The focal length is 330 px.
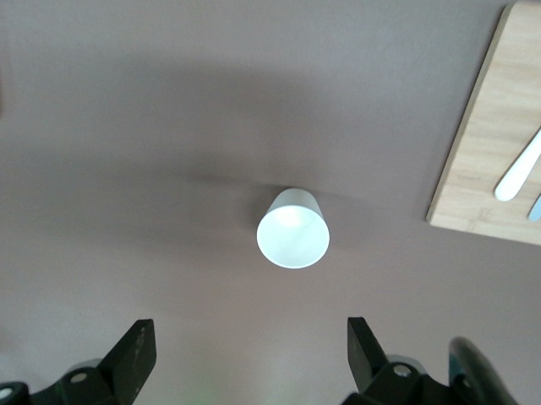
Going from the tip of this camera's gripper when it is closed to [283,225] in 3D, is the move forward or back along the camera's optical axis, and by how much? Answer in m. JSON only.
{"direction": "forward", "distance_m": 0.224}

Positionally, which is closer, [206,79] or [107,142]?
[206,79]

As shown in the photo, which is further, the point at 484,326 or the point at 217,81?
the point at 484,326

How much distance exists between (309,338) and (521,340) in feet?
0.984

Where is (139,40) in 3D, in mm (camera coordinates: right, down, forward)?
(-147, -183, 361)

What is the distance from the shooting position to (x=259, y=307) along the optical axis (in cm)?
48.6

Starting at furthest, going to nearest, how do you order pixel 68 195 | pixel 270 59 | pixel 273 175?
pixel 68 195, pixel 273 175, pixel 270 59

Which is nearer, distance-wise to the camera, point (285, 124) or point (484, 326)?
point (285, 124)

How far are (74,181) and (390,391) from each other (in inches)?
18.22

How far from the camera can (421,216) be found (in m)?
0.406

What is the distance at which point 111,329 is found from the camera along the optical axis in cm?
53.5

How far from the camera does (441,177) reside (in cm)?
38.1

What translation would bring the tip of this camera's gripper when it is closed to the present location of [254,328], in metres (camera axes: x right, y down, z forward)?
(-0.018, 0.133, 0.339)

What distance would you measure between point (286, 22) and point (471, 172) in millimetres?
263

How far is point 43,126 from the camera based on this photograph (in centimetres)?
41.1

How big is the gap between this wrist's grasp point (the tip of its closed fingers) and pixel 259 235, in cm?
19.0

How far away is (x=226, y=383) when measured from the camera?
0.556m

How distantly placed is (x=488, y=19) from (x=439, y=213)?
20.7cm

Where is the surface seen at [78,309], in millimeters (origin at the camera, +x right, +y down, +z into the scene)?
(-315, 171, 525)

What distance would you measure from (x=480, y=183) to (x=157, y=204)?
0.398 meters

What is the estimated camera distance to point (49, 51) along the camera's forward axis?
375mm

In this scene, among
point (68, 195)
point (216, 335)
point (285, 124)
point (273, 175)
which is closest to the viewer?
point (285, 124)

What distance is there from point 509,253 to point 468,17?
286 mm

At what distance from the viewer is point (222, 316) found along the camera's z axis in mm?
500

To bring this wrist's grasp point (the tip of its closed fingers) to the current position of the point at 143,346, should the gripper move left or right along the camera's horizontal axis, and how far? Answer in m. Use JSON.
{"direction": "left", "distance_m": 0.043}

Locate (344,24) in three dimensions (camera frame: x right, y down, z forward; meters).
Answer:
(0.074, -0.185, 0.335)

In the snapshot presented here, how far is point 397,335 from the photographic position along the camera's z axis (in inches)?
18.90
